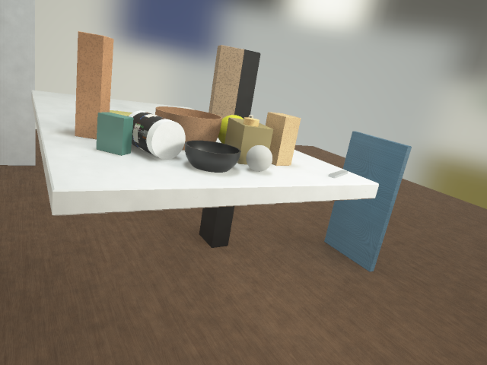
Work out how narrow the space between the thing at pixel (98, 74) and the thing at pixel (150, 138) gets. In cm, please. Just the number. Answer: 3.0
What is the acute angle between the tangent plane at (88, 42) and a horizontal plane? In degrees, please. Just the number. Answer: 90
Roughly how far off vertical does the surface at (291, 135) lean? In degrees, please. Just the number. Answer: 0
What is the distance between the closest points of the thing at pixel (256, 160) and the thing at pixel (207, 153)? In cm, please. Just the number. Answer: 1.4
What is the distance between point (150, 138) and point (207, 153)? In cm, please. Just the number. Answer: 9.2
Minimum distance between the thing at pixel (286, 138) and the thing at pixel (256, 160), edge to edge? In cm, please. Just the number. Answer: 4.8
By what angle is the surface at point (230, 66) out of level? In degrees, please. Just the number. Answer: 90
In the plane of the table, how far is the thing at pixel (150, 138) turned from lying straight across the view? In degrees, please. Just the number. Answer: 44
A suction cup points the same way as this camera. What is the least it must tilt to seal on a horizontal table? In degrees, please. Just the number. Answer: 74
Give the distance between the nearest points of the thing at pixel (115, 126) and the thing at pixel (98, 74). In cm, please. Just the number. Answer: 5.2
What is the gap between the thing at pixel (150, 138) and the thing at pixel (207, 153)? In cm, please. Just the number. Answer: 0.9
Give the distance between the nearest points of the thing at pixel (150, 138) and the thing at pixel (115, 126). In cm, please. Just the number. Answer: 0.8
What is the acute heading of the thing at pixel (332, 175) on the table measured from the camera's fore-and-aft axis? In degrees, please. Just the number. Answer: 33
